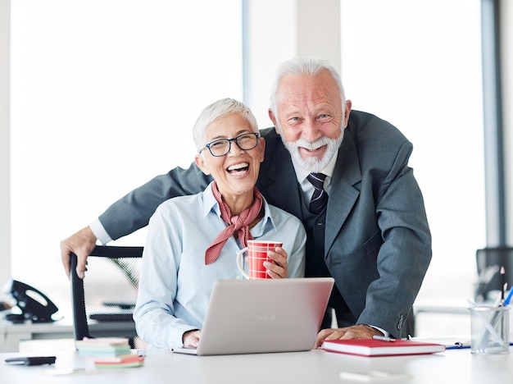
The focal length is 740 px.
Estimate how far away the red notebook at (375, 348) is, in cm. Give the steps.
Edge pixels: (321, 347), (445, 347)
Physical size parallel to the image plane ≈ 27.5 cm
Apparent size = 445 - 321 = 124 px
Distance = focal length × physical size / apparent size = 740 × 27.5 / 124 = 164.1 cm
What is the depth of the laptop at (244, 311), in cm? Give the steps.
Edge pixels: (174, 349), (315, 345)
Physical size parallel to the image plane ≈ 30.2 cm
Apparent size = √((315 - 174)² + (349 - 345)²) = 141 px
Distance = focal length × physical size / apparent size = 740 × 30.2 / 141 = 158.5 cm
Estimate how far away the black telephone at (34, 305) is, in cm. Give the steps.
Edge pixels: (6, 314), (54, 314)
Physical size parallel to the image plane ≈ 18.9 cm
Apparent size = 54 - 6 = 48 px
Distance = focal length × physical size / apparent size = 740 × 18.9 / 48 = 291.4 cm
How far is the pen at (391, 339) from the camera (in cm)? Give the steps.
Edge pixels: (372, 337), (410, 339)
Physical size parallel to the image plane ≈ 9.0 cm
Apparent size = √((410 - 372)² + (339 - 337)²) = 38 px
Distance = focal length × physical size / apparent size = 740 × 9.0 / 38 = 175.3 cm
